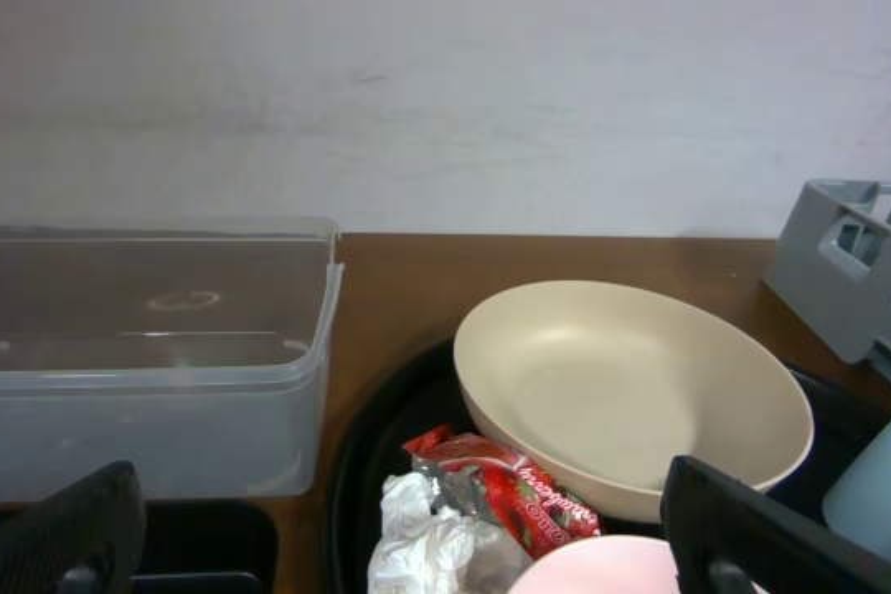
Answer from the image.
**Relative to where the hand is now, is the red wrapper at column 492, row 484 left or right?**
right

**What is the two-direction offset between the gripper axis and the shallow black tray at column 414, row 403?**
right 6 mm and down 150 mm

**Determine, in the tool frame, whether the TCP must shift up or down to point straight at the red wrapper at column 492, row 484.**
down

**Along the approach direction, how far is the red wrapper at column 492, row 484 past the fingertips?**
roughly 118 mm

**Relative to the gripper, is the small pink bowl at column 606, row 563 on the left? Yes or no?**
no

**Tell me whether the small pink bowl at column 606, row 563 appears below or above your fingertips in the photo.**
below

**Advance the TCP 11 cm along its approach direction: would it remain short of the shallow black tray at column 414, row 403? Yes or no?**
yes

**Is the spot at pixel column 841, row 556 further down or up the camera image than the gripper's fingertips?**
down

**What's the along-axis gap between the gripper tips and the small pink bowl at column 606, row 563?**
roughly 71 mm

